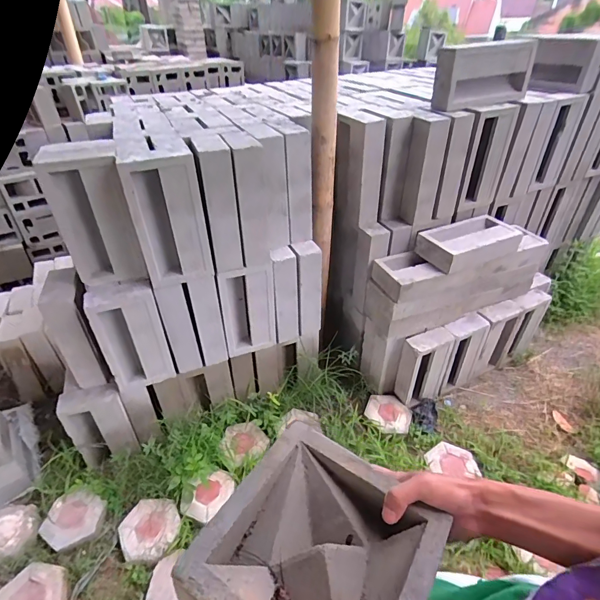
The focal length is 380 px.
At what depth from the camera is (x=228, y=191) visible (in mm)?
1051

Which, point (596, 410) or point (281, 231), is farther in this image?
point (596, 410)

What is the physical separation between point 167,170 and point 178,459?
104.6cm

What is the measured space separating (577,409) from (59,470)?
7.287ft

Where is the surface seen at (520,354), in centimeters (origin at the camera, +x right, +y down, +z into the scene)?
(116.1, 28.9, 199.5)

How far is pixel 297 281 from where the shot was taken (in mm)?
1432

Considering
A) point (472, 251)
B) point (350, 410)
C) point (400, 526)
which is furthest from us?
point (350, 410)

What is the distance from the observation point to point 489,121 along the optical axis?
1511mm

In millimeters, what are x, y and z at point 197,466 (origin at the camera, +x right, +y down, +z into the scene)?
(-367, 594, 1354)

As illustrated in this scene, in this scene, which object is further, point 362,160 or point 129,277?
point 362,160

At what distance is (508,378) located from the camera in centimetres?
193.2

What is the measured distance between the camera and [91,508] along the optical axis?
4.426 ft

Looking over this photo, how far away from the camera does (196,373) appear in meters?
1.472

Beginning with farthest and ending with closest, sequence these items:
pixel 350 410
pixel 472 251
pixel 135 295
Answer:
pixel 350 410
pixel 472 251
pixel 135 295

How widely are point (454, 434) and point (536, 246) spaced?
3.049 feet

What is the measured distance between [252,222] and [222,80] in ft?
5.351

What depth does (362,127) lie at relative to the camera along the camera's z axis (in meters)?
1.342

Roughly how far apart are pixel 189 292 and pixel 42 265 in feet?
3.776

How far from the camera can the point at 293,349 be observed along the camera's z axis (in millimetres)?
1636

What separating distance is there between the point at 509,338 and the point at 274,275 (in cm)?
127.3

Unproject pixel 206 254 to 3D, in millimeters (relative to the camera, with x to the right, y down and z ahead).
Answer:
(-293, -144, 1191)

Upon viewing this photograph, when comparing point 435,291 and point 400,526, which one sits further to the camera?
point 435,291

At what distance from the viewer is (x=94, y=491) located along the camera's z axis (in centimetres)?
138.1
